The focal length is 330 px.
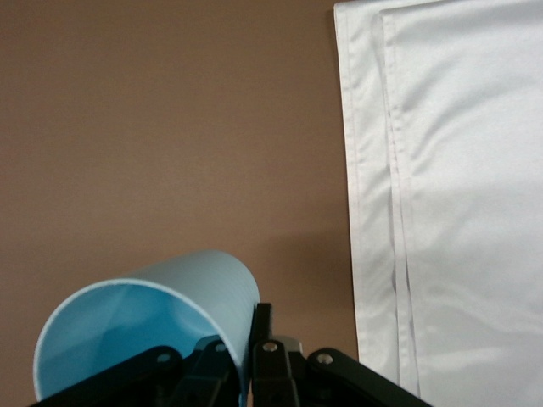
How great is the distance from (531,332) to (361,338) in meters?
0.173

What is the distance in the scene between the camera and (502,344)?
338mm

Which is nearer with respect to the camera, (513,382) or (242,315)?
(242,315)

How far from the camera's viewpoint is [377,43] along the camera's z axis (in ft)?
1.095

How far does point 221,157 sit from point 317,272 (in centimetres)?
16.1

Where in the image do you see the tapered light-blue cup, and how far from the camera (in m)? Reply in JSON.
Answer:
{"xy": [153, 326], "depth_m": 0.174}

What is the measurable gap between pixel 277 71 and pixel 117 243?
0.255 metres

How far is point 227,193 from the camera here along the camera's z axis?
354 mm

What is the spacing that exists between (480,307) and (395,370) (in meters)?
0.110

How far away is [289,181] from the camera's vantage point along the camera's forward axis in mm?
349

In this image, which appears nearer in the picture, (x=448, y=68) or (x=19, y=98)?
(x=448, y=68)

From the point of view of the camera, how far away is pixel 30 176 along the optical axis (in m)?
0.366

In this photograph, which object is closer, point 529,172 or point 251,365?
point 251,365

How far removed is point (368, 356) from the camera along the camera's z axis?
34.8cm

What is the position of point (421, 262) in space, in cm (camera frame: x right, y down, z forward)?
(15.2, 5.7, 33.9)

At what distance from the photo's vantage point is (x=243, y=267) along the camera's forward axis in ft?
0.567

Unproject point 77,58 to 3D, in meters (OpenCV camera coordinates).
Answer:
(-0.216, -0.163, 0.358)

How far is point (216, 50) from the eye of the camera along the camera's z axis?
1.142ft
